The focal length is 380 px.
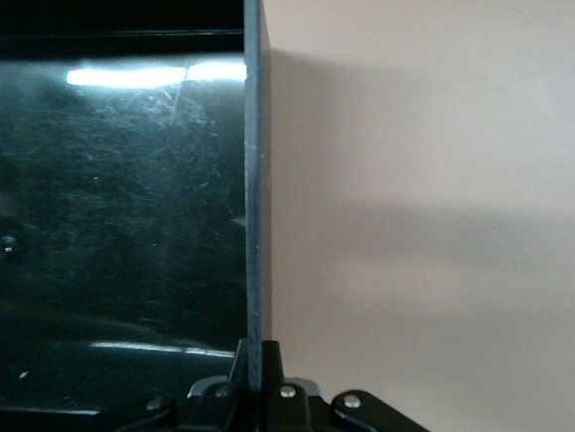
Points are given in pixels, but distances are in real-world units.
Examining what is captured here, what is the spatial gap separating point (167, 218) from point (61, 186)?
6.3 cm

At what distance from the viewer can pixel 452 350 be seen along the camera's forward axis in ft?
0.79

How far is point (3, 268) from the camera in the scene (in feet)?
0.75

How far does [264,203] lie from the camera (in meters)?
0.12

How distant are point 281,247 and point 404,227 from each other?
74 millimetres

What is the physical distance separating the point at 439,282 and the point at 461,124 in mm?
94

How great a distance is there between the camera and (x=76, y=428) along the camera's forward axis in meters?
0.23

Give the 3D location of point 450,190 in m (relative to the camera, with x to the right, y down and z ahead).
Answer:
(0.095, -0.015, 0.223)

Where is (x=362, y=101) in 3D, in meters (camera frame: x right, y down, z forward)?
(0.042, -0.063, 0.214)

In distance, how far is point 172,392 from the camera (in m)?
0.23

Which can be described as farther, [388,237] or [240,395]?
[388,237]

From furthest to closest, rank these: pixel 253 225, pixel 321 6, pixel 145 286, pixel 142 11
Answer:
pixel 145 286
pixel 321 6
pixel 142 11
pixel 253 225

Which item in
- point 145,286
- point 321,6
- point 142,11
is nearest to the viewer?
point 142,11

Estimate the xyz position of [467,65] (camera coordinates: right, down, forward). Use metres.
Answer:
(0.099, -0.082, 0.210)

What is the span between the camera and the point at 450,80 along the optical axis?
212 millimetres

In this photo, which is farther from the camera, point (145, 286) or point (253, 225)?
point (145, 286)

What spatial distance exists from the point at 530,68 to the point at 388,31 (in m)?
0.08

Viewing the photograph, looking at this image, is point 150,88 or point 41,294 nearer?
point 150,88

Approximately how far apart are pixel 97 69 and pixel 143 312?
0.14 meters

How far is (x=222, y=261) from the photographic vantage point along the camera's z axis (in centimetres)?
22.2

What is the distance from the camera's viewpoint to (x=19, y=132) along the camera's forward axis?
214mm

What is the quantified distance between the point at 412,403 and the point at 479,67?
0.21m

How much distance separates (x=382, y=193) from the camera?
0.733ft
